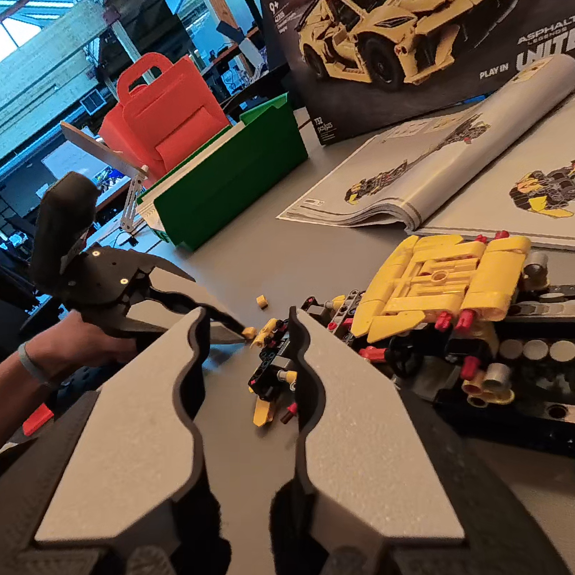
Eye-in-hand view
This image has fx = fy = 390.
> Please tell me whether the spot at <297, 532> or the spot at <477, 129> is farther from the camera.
The spot at <477, 129> is deeper.
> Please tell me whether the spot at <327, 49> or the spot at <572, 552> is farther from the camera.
The spot at <327, 49> is deeper.
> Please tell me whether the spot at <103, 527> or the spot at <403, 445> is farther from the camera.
The spot at <403, 445> is deeper.
